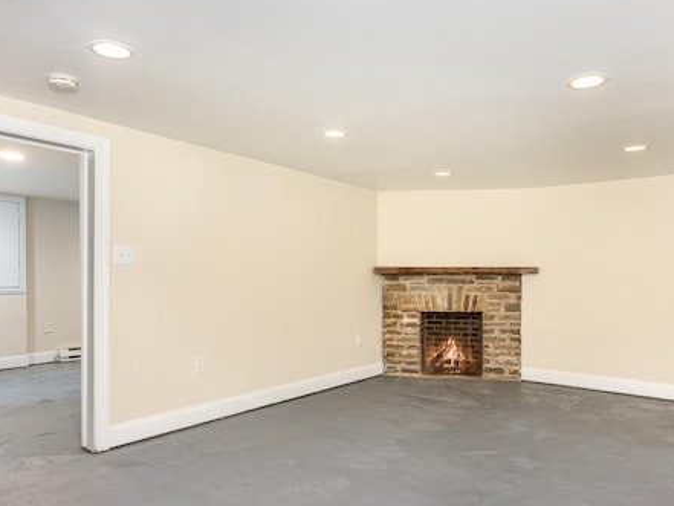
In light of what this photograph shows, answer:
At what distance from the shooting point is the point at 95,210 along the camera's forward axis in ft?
11.9

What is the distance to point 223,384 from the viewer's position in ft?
14.4

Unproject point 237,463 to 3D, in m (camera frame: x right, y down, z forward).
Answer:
(-0.60, 1.29, 3.24)

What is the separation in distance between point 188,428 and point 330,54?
9.67 ft

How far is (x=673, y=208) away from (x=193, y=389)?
467 centimetres

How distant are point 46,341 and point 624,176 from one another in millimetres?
7359

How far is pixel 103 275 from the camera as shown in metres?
3.63

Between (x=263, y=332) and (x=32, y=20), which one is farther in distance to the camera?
(x=263, y=332)

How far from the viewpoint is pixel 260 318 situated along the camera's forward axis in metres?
4.73

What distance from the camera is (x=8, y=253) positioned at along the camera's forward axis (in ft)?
23.1

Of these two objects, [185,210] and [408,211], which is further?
[408,211]

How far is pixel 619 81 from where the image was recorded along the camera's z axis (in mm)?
2672

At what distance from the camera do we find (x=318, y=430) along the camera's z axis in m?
3.94

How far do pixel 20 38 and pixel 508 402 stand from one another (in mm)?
4406

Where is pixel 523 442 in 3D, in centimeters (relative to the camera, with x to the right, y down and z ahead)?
(130, 132, 358)

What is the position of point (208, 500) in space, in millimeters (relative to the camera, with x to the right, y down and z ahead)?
(-657, 1275, 2726)

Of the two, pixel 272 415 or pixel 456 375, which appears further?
pixel 456 375

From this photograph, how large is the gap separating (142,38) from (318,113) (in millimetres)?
1219

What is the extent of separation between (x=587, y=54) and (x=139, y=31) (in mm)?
1931

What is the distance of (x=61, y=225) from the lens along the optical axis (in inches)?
297

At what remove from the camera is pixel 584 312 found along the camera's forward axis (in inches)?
216

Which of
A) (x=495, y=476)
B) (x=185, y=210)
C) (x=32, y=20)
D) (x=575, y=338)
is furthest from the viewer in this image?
(x=575, y=338)

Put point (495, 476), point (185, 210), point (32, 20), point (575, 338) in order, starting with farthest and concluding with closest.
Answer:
point (575, 338)
point (185, 210)
point (495, 476)
point (32, 20)
